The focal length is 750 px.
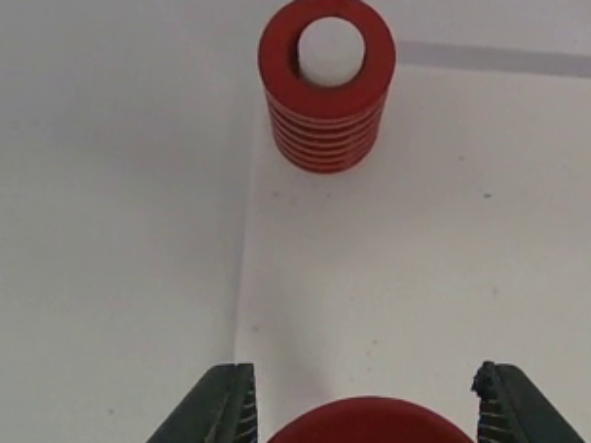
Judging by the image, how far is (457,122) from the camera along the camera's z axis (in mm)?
205

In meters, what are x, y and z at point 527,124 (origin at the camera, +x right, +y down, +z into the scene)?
(0.066, -0.028, 0.205)

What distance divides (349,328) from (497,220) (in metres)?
0.050

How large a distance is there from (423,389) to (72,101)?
128 mm

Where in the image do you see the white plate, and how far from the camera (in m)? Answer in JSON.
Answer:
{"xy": [518, 256], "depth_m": 0.199}

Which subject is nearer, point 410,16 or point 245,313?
point 245,313

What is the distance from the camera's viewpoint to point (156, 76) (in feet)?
0.727

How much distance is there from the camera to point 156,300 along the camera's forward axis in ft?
0.694

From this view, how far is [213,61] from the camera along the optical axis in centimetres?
22.2

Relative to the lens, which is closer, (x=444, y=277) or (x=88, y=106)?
(x=444, y=277)

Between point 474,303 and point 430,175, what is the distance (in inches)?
1.44

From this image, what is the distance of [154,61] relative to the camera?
0.730 ft

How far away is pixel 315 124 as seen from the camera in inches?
6.28

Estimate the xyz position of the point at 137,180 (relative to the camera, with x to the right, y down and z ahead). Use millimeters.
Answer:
(-45, -12, 217)

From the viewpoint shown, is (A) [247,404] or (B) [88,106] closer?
(A) [247,404]

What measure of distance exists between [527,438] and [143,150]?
16.5cm

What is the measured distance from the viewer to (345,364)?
0.645 feet

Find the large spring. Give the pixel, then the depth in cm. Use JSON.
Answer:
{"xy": [377, 436], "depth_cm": 8.7}

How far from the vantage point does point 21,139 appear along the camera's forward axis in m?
0.220
